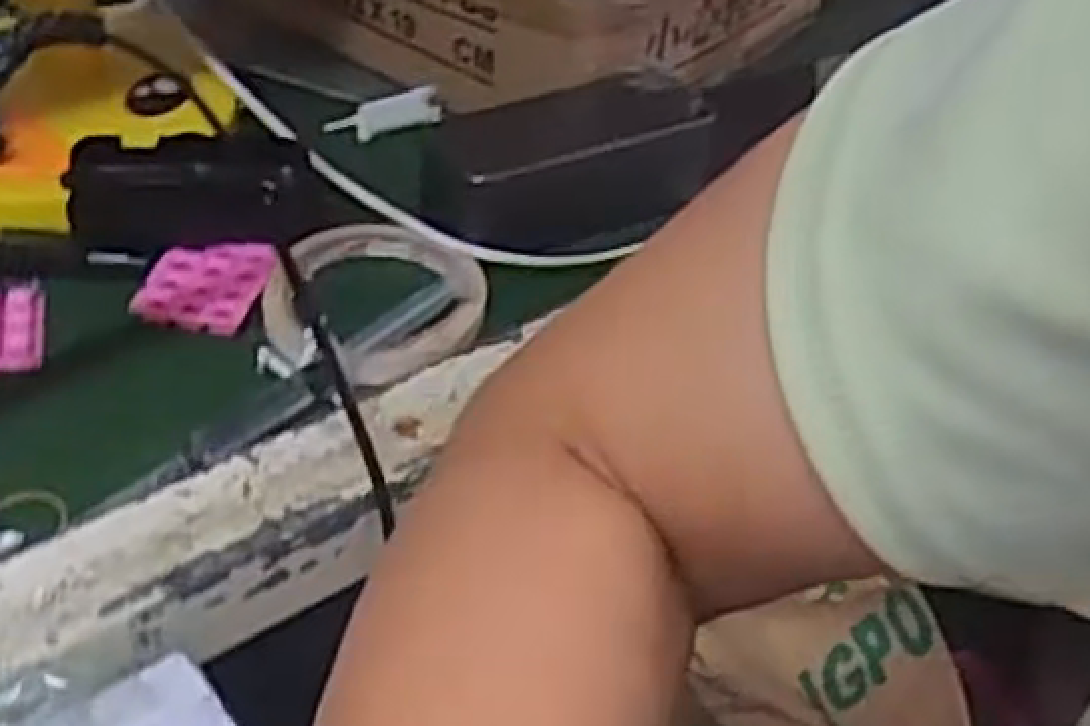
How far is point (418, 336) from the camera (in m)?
0.553
